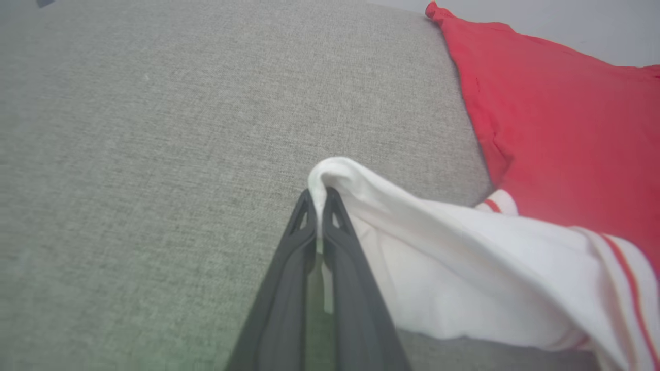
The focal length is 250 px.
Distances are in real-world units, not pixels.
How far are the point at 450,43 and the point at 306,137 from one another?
0.607 feet

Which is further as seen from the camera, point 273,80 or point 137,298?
point 273,80

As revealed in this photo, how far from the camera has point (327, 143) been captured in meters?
0.141

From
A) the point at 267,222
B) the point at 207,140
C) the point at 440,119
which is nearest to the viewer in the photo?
the point at 267,222

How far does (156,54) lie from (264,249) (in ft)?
0.537

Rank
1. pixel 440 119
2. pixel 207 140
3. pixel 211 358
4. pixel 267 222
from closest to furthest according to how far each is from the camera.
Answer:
pixel 211 358 → pixel 267 222 → pixel 207 140 → pixel 440 119

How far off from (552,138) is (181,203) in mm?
225

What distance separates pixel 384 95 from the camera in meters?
0.172

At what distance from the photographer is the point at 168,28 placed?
0.196 m

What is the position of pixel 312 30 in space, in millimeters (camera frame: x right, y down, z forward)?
(-15, -129, 218)

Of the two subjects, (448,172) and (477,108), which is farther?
(477,108)

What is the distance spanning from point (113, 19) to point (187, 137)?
17.0 centimetres

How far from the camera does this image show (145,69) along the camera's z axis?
0.161m

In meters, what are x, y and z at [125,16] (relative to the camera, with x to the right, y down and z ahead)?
(-0.175, -0.137, 0.204)

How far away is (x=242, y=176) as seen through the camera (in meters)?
0.122

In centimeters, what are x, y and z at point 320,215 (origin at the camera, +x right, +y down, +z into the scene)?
(-0.3, 1.3, 8.6)

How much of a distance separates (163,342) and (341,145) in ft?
0.377

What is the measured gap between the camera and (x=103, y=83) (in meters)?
0.150

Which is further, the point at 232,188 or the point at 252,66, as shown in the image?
the point at 252,66

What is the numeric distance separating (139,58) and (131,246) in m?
0.139

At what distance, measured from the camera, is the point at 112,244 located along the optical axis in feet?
0.322

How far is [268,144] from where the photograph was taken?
0.445ft

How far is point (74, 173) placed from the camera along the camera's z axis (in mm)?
113
